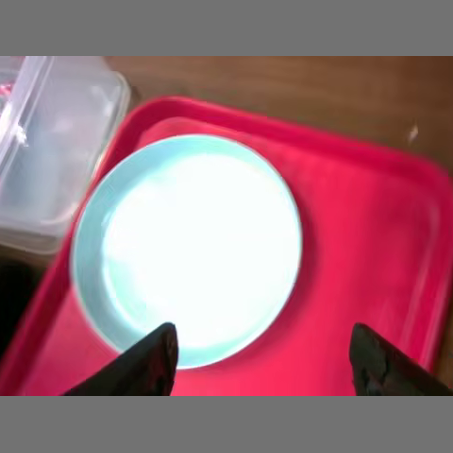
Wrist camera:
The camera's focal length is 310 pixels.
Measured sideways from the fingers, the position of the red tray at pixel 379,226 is 0.092 m right.
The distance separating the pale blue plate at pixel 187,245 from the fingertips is 0.180 m.
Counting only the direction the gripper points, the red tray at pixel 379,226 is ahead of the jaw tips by 0.153 m.
